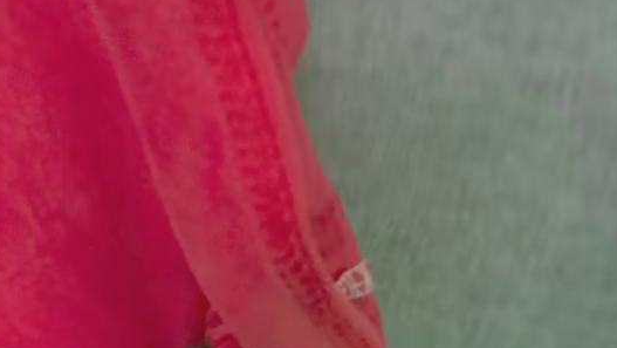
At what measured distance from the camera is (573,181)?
4.15 inches

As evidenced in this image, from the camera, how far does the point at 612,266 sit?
10.6 centimetres

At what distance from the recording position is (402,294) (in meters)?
0.106

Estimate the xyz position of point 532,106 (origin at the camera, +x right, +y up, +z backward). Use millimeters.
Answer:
(36, 11, -105)

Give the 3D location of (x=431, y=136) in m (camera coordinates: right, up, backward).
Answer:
(0.020, 0.006, -0.104)

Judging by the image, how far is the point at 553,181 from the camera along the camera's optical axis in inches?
4.14

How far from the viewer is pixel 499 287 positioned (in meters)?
0.106

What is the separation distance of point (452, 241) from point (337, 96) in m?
0.032

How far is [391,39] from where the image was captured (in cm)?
10.4

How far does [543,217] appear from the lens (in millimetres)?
105

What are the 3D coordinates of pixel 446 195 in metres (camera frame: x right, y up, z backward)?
(0.023, -0.004, -0.105)

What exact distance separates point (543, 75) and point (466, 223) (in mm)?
27

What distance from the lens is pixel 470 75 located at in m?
0.104

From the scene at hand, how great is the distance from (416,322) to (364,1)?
0.183 feet

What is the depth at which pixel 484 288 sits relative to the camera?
0.106 m
